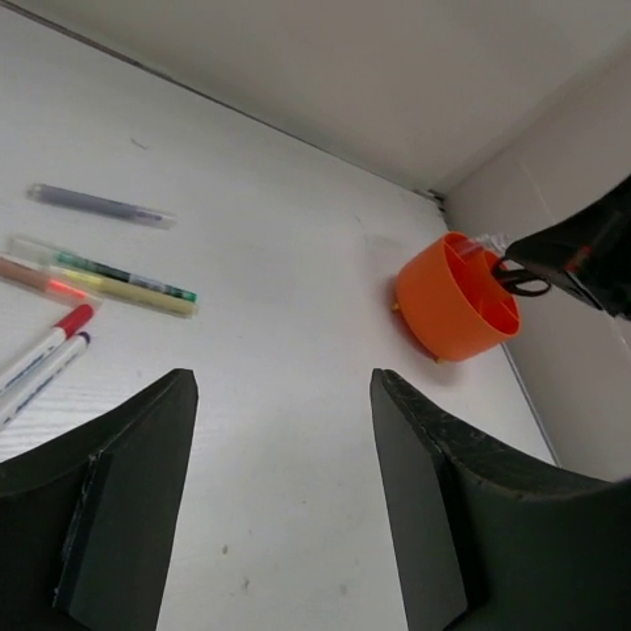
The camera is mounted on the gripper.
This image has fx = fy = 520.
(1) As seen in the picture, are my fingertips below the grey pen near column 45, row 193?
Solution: yes
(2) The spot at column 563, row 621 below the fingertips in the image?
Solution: yes
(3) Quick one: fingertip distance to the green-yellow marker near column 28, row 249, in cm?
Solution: 28.8 centimeters
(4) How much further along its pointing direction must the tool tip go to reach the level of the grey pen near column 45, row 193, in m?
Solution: 0.238 meters
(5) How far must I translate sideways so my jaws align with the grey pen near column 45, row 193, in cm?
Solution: left by 18.7 centimeters
